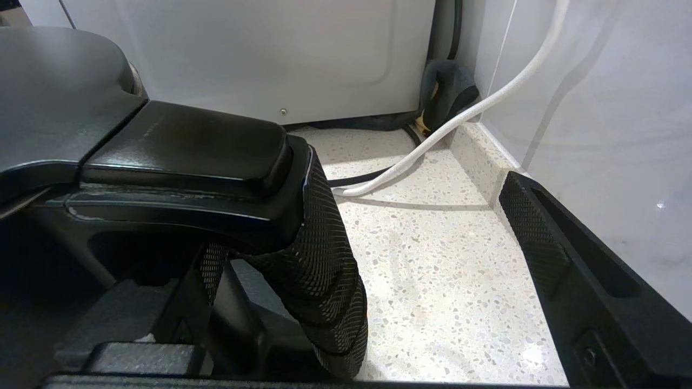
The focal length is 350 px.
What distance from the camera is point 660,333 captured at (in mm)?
68

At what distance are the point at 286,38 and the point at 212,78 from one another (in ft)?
0.227

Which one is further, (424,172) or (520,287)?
(424,172)

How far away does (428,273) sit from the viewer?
28.1 cm

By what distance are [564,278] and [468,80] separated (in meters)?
0.280

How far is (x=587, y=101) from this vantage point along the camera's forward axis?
0.730 ft

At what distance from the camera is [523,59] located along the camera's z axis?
0.267m

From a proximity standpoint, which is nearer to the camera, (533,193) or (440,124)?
(533,193)

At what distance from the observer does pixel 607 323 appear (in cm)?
7.2

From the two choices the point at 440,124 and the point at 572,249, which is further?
the point at 440,124

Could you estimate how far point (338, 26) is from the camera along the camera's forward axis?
286 mm

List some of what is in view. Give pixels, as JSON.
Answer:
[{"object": "kettle", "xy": [188, 157]}]

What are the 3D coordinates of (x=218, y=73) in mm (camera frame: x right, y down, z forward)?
(-107, -103, 287)

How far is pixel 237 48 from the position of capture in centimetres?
27.7

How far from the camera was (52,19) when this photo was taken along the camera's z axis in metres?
0.240

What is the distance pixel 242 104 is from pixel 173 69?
0.059 meters

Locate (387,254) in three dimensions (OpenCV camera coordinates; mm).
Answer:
(32, 45, 295)

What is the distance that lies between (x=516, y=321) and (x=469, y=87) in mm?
206
